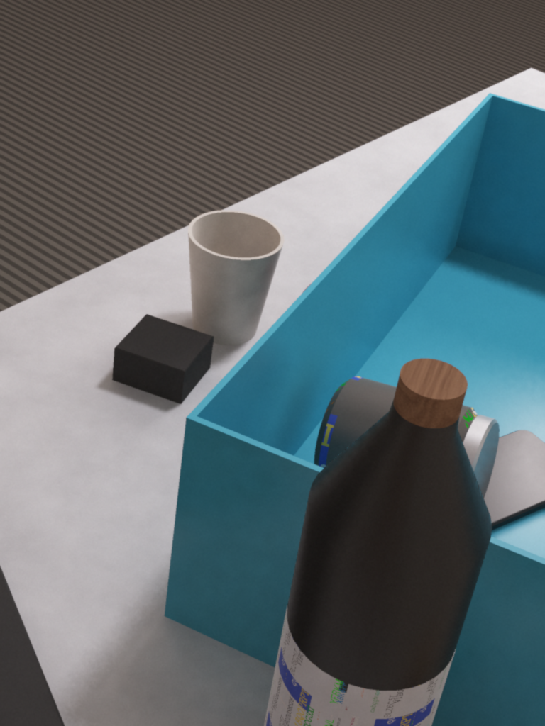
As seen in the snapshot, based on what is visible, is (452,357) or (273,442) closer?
(273,442)

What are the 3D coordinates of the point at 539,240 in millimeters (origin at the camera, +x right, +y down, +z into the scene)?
(266, -122, 1227)

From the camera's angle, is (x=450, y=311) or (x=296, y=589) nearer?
(x=296, y=589)

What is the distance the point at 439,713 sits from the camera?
0.751 meters

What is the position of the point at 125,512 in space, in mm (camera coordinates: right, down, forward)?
(-106, 109, 896)

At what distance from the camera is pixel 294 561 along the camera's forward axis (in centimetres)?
74.1

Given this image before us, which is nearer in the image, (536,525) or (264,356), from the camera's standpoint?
(264,356)

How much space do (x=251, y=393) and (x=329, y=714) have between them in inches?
9.93

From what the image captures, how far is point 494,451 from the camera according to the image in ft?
2.974

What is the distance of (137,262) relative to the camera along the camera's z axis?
3.849ft

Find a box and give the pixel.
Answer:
(162, 358)

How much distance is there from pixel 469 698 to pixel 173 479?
0.974 ft

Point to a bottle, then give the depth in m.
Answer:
(384,566), 0.550 m

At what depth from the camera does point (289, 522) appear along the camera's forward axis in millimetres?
727

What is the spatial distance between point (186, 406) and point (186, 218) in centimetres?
167.9

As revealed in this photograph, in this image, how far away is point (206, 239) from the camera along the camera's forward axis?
108.2 centimetres

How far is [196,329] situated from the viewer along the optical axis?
3.571ft

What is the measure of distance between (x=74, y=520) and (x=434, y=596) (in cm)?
38.7

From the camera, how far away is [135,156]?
9.343ft
